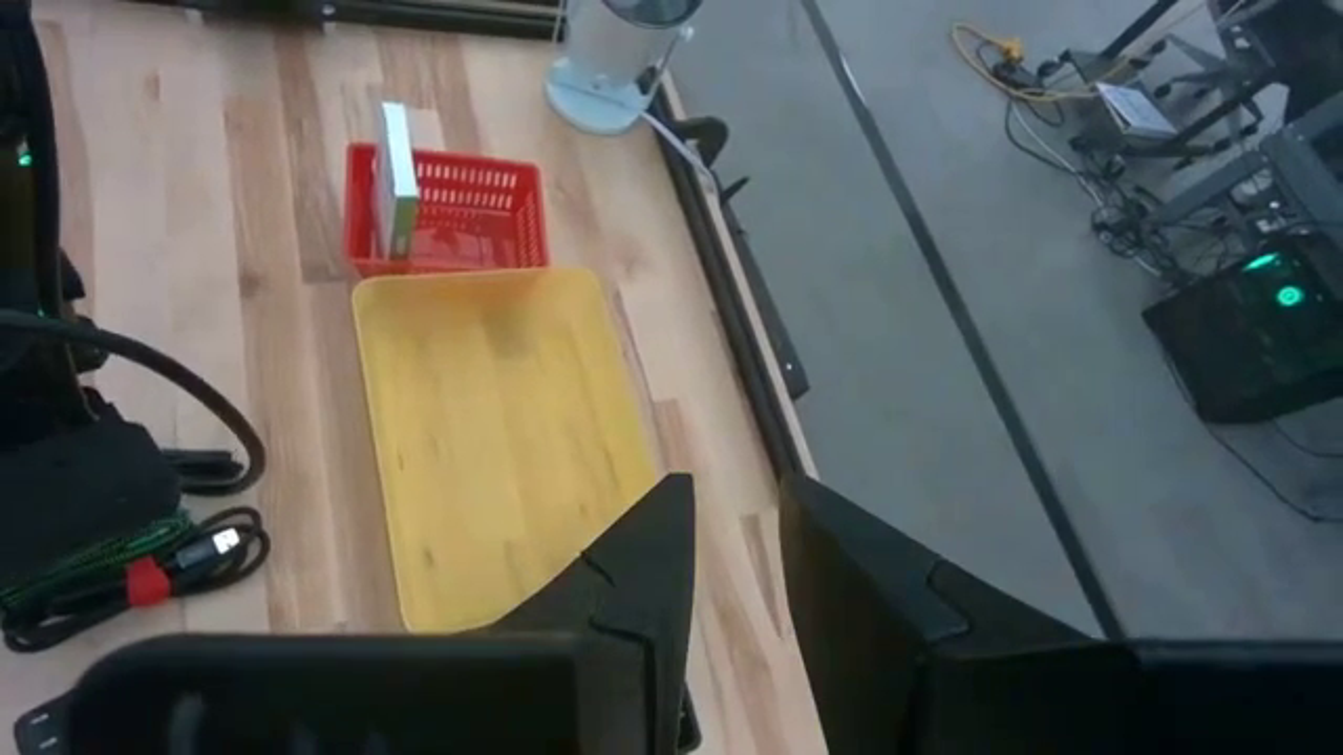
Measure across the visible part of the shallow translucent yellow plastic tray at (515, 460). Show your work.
Real span ≈ 20.3 cm
Edges: (379, 460), (638, 419)
Span in pixels = √((638 - 379)² + (460 - 419)²) = 262 px
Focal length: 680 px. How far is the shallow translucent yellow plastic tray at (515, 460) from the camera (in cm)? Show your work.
Distance from the camera = focal length × real span / span in pixels = 680 × 20.3 / 262 = 52.7 cm
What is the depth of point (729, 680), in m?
0.527
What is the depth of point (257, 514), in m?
0.444
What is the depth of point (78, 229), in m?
0.489
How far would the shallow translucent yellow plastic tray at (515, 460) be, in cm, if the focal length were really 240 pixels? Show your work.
Distance from the camera = focal length × real span / span in pixels = 240 × 20.3 / 262 = 18.6 cm
